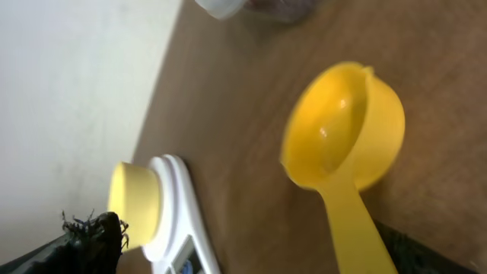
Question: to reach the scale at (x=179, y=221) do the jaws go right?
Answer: no

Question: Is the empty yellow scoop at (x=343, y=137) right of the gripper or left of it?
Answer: right

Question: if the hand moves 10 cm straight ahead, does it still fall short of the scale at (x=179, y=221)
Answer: yes

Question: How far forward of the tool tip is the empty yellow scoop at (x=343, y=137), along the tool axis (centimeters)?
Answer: ~6.3 cm

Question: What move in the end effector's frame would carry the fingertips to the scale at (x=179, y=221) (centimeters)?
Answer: 7.5 cm to the left, 14.2 cm down and 15.3 cm forward

